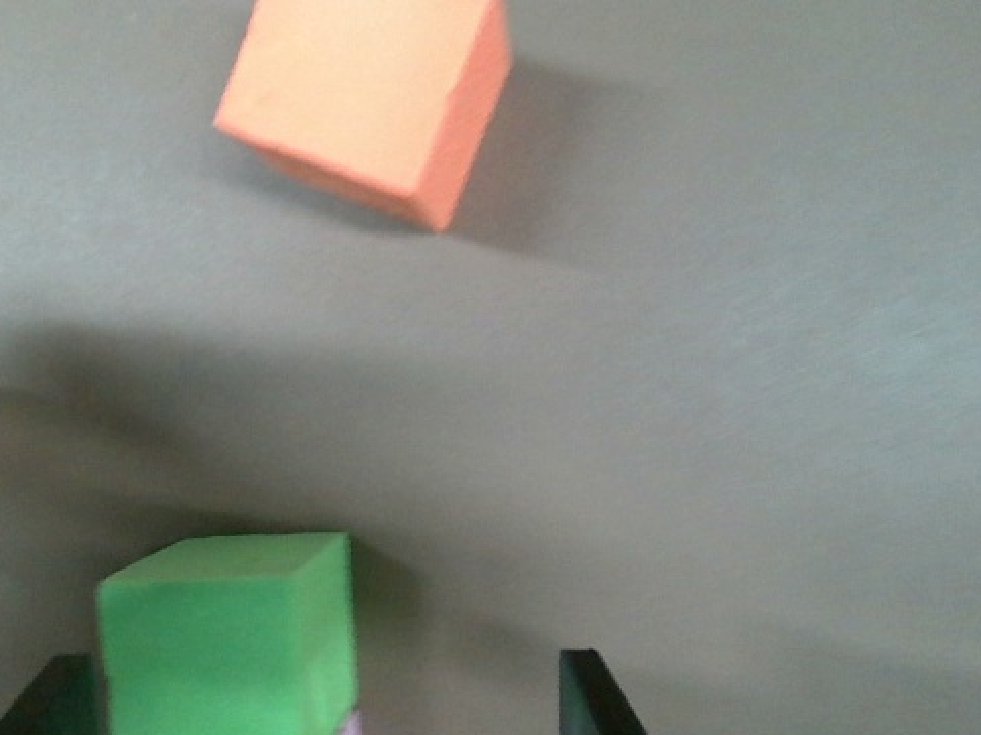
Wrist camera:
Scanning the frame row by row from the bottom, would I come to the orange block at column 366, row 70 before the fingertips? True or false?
False.
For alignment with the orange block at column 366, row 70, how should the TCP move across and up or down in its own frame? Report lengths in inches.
To center the orange block at column 366, row 70 on the tool axis, the gripper moves 0.3 inches to the right and 5.3 inches up.
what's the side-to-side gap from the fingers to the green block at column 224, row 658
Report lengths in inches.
1.2 inches to the left to line up with the green block at column 224, row 658.
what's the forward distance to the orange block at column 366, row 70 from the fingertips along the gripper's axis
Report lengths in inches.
2.2 inches ahead.
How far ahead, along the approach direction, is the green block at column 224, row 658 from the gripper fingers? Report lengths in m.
0.041 meters from the fingertips.
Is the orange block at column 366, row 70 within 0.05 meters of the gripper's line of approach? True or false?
False.
